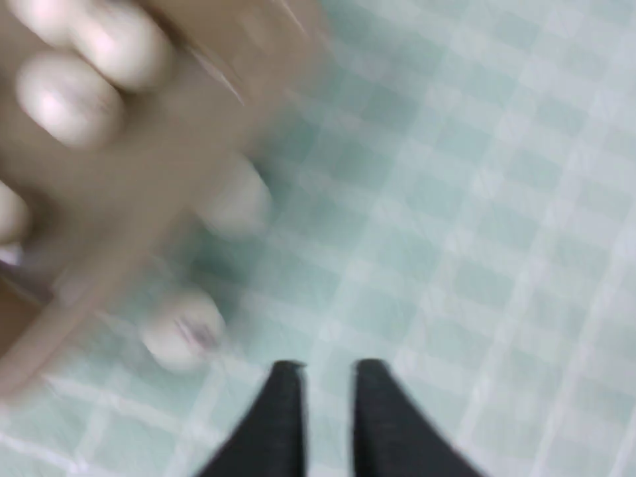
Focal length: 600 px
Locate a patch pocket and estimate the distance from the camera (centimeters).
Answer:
I can't spot any patch pocket.
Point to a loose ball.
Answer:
column 183, row 332
